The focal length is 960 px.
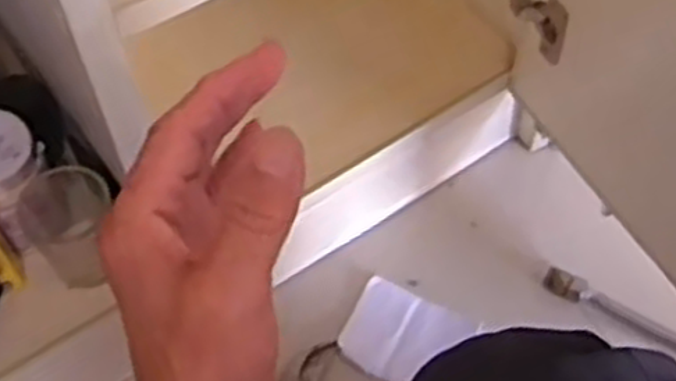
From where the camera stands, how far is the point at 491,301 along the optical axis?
0.848m

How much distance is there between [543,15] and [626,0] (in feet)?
0.267

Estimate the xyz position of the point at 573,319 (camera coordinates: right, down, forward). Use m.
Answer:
(0.204, 0.111, 0.819)

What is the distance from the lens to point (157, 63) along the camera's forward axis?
31.97 inches

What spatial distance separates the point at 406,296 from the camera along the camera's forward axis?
0.817 metres

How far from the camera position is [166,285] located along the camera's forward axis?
1.110 ft

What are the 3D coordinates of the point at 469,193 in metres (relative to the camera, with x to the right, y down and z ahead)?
(0.120, 0.003, 0.868)

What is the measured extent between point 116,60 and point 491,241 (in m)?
0.456

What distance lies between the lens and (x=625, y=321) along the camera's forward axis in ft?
2.650

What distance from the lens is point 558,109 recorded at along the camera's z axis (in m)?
0.750

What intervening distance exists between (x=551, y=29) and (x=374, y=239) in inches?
10.51

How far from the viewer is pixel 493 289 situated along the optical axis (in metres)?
0.849

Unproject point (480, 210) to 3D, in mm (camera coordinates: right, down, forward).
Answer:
(129, 18, 860)

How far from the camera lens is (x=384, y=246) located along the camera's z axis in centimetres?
87.6

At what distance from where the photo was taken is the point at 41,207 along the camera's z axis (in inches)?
27.06
